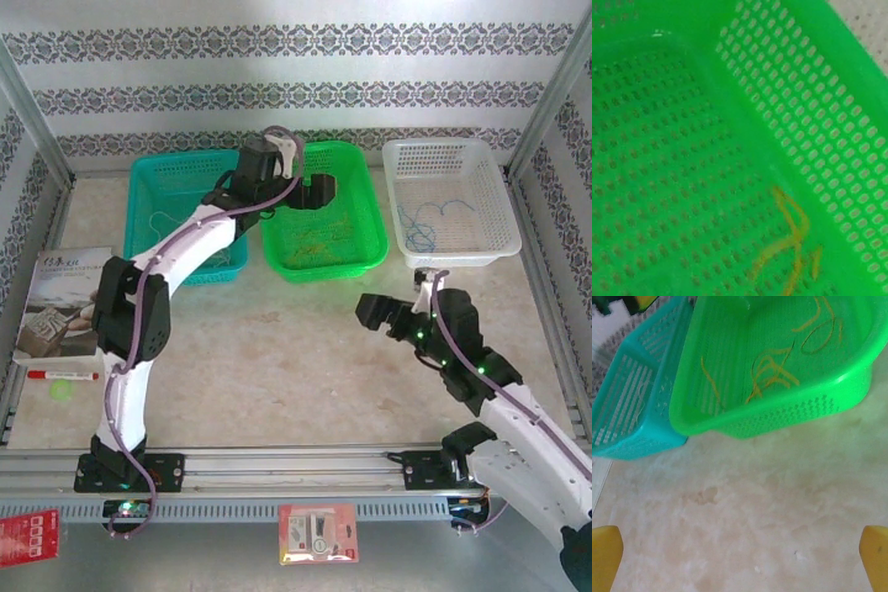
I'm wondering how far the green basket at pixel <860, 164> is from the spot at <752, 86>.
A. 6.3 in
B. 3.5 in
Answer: B
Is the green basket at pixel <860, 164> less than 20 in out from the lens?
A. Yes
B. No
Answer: A
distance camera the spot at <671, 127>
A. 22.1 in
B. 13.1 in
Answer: B
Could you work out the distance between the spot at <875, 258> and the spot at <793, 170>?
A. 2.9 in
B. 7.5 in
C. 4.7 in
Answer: A
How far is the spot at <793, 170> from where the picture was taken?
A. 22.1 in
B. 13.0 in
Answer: B
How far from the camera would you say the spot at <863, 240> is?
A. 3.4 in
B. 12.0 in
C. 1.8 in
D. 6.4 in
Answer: B
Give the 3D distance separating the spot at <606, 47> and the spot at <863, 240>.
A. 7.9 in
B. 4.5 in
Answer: A
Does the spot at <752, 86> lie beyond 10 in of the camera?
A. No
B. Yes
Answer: B
